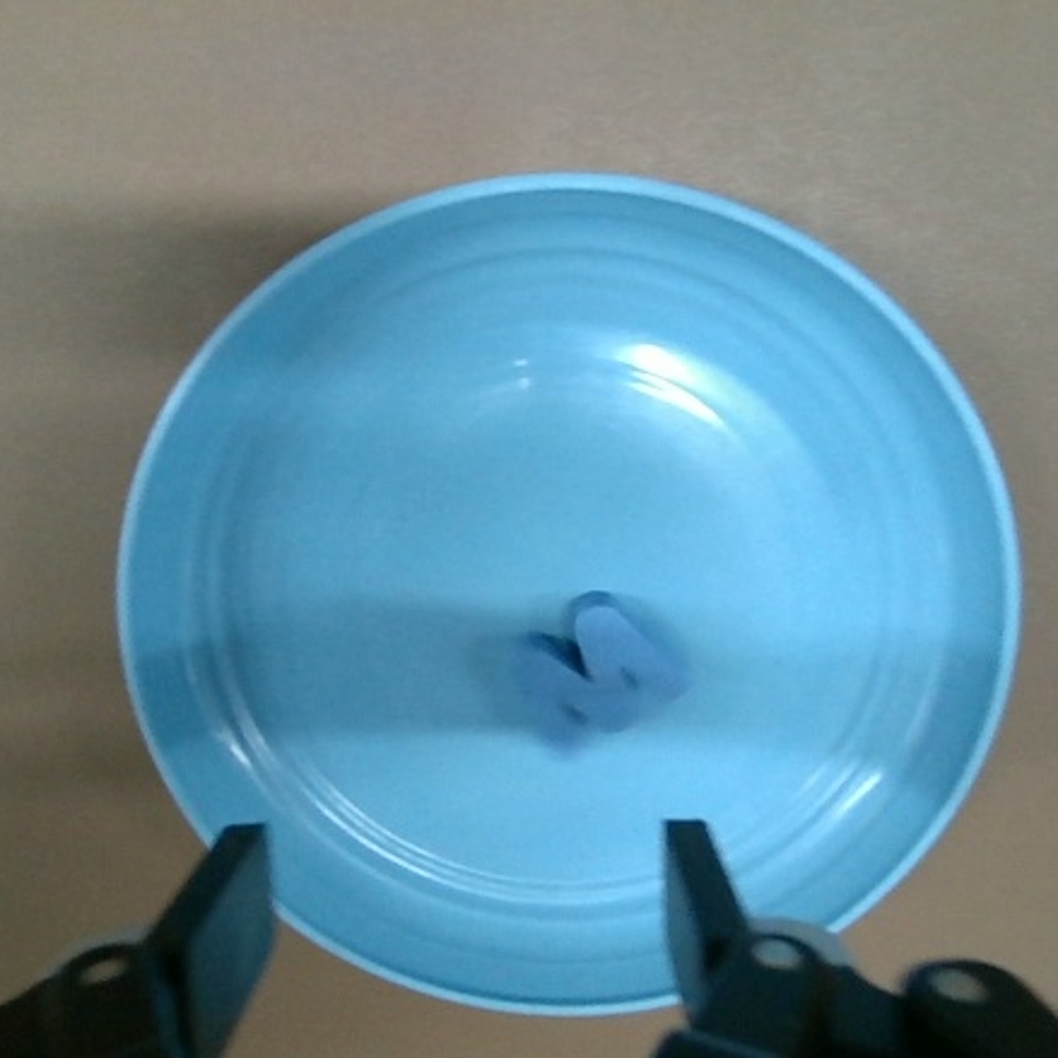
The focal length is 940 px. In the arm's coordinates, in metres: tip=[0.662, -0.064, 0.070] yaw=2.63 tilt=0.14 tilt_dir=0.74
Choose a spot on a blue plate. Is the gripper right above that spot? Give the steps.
Blue plate: at (355, 343)
Where the gripper would land: (493, 691)
Offset right in the image ≈ -0.028 m
Offset up in the image ≈ 0.085 m
Image right, in the arm's axes = (cos(yaw), sin(yaw)) = (cos(2.63), sin(2.63)) = (-0.872, 0.490)
Image up, in the arm's axes = (-sin(yaw), cos(yaw)) = (-0.490, -0.872)
Move = offset right × image right + offset up × image up = -0.028 × (-0.872, 0.490) + 0.085 × (-0.490, -0.872) = (-0.017, -0.088) m
Goal = tip + move = (0.662, -0.064) + (-0.017, -0.088) = (0.645, -0.152) m
Length of the move = √((-0.017)² + (-0.088)²) = 0.090 m
Lined up (within 0.02 m)? 0.090 ≥ 0.02, so no
